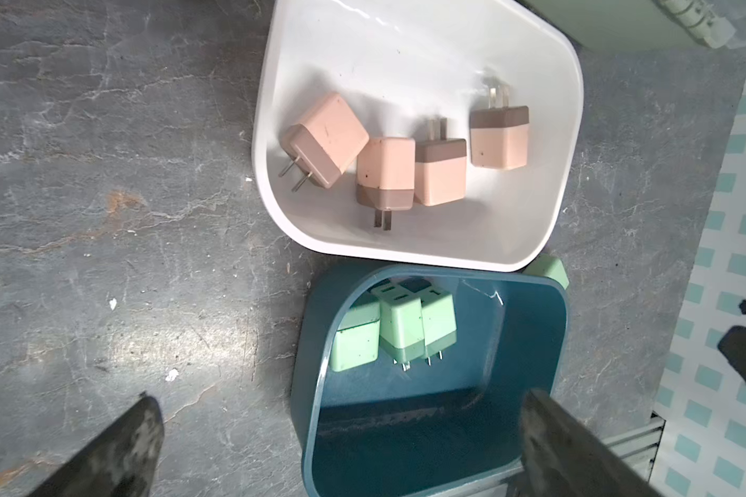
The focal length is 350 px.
left or right of the gripper, the dark teal storage box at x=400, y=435? Format: JSON
=> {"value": "right"}
Shift needed to aim at the pinkish-tan plug at x=323, y=142, excluding any forward motion (m)? Round it. Format: JSON Use signs: + is right and down.
=> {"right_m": -0.01, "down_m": -0.03}
How far to the side of the end effector does the mint green plug at x=400, y=335 lie (m)? Round it. Format: JSON Use signs: + is right.
=> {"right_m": 0.05}
Align with the white tub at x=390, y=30: left or right? Format: JSON
=> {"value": "right"}
